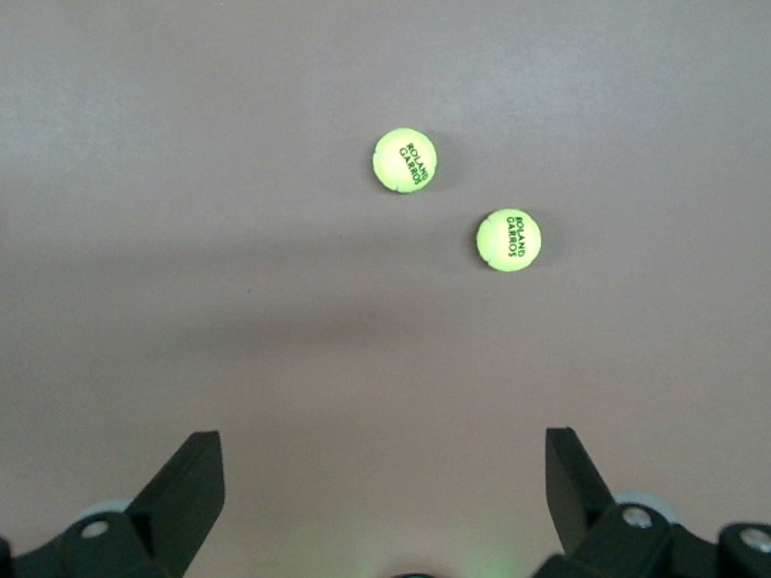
The distance separating the tennis ball at <406, 152> from the fingertips is 43.3 cm.
